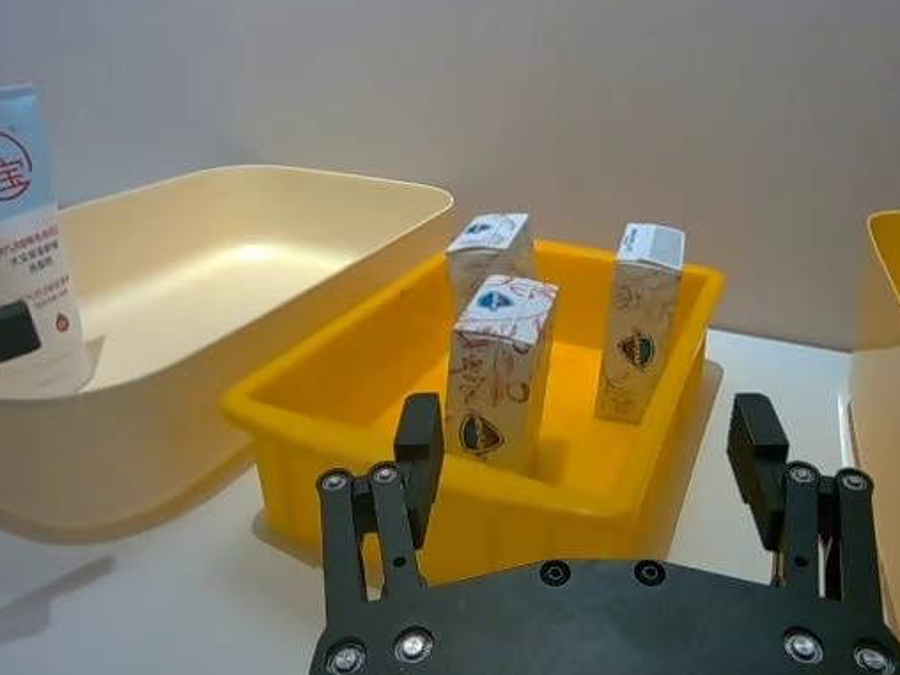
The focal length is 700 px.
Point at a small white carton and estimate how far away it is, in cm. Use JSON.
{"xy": [651, 257], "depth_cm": 36.0}
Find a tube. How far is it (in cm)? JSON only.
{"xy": [20, 245], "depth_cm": 37.5}
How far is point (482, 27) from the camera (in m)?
0.501
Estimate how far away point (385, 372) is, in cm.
39.4
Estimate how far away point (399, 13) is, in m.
0.522
